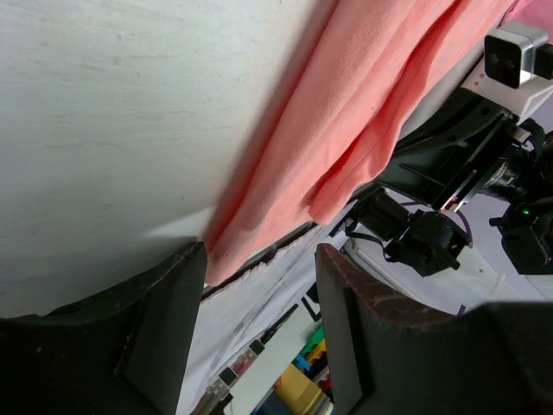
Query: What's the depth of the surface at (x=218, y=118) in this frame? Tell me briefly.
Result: Roughly 10.1 cm.
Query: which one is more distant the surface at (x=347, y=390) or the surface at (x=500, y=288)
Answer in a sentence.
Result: The surface at (x=500, y=288) is the more distant one.
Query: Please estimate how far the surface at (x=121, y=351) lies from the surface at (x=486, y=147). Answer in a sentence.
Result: They're about 32.3 cm apart.
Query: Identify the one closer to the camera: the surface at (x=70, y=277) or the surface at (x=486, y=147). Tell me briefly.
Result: The surface at (x=70, y=277), I think.
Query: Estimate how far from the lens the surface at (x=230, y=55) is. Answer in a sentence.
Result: It's roughly 8.7 cm from the lens.
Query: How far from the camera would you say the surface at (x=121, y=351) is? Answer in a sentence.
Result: Its depth is about 6.9 cm.
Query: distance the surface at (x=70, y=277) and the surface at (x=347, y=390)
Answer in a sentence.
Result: I'd say 8.3 cm.
